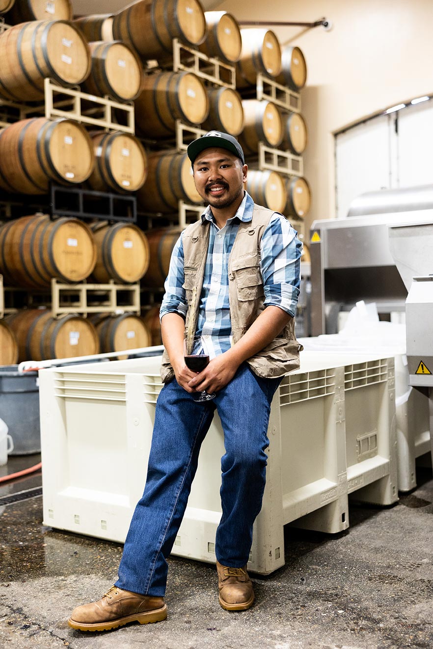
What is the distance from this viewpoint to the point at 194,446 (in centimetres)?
213

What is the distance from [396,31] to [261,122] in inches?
105

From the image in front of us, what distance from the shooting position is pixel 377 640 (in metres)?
1.82

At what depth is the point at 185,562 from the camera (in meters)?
2.47

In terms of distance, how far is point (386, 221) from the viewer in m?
4.34

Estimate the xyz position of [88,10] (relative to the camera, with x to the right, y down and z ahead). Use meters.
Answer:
(-1.76, -4.33, 9.12)

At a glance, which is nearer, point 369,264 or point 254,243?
point 254,243

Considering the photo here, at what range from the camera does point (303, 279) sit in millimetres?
7102

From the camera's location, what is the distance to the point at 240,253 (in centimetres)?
220

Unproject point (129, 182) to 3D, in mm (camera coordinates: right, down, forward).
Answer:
(-843, -1373, 6406)

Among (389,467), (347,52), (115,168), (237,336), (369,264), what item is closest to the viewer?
(237,336)

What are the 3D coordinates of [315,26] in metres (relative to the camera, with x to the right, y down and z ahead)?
(1.45, -4.35, 9.66)

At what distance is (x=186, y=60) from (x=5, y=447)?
4.89 m

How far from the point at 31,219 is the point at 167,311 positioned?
3.83 meters

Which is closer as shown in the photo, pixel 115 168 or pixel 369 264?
pixel 369 264

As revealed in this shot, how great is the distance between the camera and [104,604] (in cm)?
193

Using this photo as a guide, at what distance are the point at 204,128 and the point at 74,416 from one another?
18.0 feet

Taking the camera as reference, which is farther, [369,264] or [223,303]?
[369,264]

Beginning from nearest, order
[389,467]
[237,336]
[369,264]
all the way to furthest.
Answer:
[237,336]
[389,467]
[369,264]

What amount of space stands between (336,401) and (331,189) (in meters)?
7.41

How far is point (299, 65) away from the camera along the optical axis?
8852mm

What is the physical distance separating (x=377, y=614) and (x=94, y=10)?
9097 mm

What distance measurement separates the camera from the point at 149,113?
6.88 m
